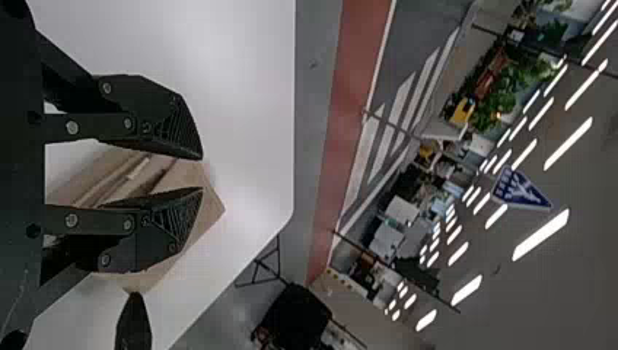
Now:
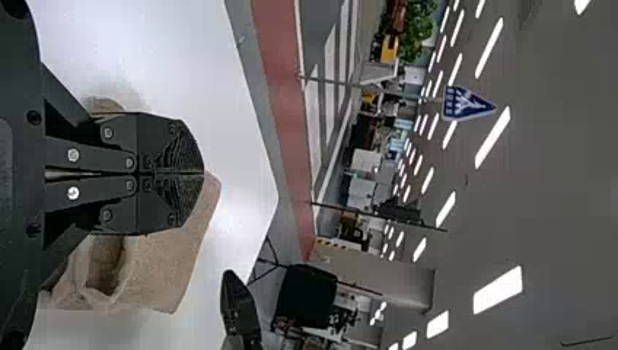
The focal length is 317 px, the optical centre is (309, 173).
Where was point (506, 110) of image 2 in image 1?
[565, 212]
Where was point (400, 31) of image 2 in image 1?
[480, 98]
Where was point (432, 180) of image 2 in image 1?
[463, 255]
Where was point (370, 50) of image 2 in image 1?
[444, 106]
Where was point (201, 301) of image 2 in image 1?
[186, 276]
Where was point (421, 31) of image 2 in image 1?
[502, 105]
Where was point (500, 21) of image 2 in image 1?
[589, 120]
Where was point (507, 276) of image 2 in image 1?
out of view
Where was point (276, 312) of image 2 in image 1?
[261, 323]
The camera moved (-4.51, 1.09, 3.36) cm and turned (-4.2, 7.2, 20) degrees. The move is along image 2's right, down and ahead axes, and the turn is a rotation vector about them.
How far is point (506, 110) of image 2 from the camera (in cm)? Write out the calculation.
Same point in image 1: (565, 212)
Lens distortion: small
With the camera's turn undone = (565, 212) rotated by (4.2, -7.2, -20) degrees = (501, 111)
Disparity in x = 501 - 506 = -5 px, too small to triangulate
Estimated depth ≈ 475.0 cm
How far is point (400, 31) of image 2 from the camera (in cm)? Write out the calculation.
Same point in image 1: (480, 98)
Lens distortion: small
With the camera's turn undone = (480, 98) rotated by (4.2, -7.2, -20) degrees = (398, 32)
Disparity in x = 398 - 400 = -2 px, too small to triangulate
Estimated depth ≈ 918.9 cm
